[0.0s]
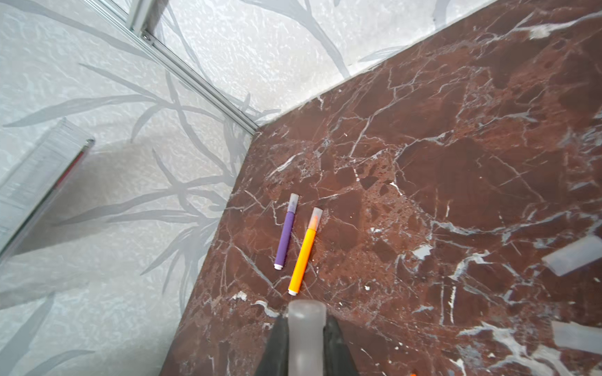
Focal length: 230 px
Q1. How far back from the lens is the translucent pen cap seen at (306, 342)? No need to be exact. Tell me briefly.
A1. 8 centimeters or so.

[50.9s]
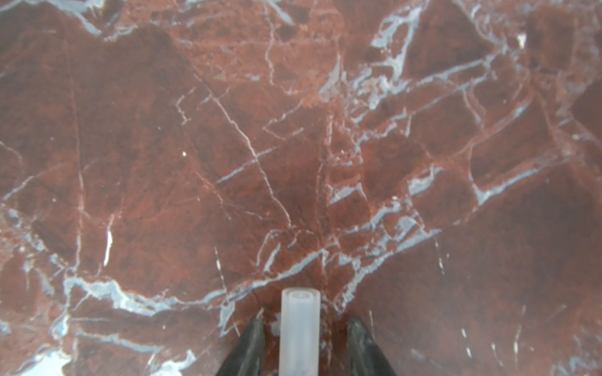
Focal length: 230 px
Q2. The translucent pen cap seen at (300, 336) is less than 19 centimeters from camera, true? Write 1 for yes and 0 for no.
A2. 1

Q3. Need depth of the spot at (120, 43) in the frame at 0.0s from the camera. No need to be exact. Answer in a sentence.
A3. It's 60 centimeters away.

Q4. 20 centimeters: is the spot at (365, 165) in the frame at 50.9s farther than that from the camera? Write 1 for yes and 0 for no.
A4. 0

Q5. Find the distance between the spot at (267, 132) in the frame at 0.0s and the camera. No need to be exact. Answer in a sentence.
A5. The camera is 71 centimeters from the spot at (267, 132) in the frame at 0.0s.

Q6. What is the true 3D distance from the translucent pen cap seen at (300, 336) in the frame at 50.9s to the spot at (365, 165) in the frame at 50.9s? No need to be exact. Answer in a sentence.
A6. I get 7 centimeters.

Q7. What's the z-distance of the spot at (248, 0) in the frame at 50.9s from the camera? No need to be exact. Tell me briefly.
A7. Maybe 11 centimeters.

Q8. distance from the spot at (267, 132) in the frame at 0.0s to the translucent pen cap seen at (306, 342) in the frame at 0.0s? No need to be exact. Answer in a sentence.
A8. It's about 68 centimeters.

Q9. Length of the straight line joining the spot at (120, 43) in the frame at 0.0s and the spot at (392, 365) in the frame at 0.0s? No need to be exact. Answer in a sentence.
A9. It's about 84 centimeters.

